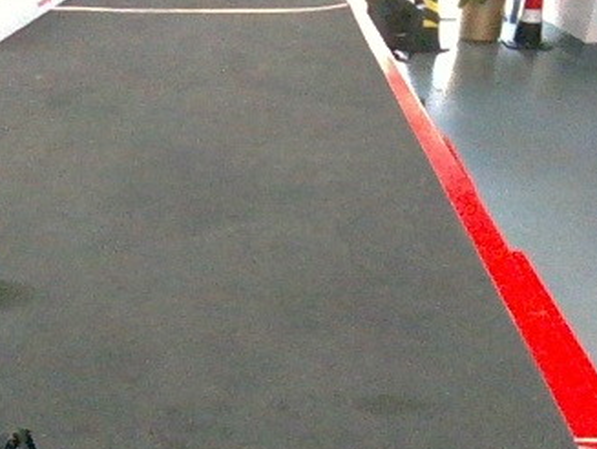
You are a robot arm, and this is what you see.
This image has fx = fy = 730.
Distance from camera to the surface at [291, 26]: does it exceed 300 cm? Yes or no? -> No
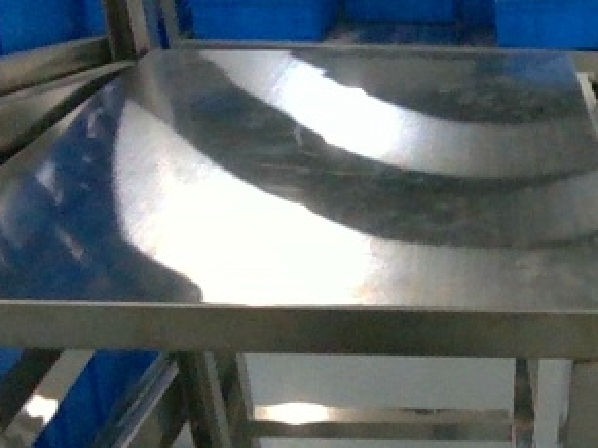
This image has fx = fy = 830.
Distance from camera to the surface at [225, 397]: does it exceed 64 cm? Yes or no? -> Yes
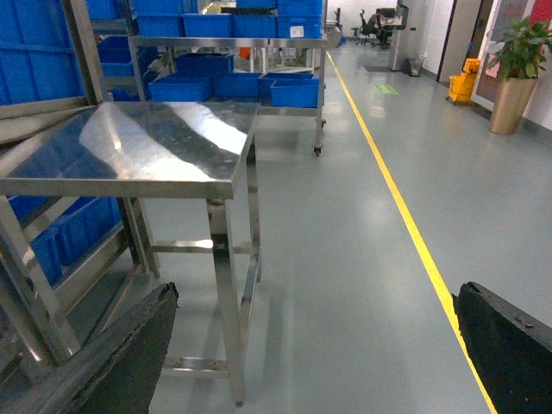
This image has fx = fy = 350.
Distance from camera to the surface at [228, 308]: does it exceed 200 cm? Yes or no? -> No
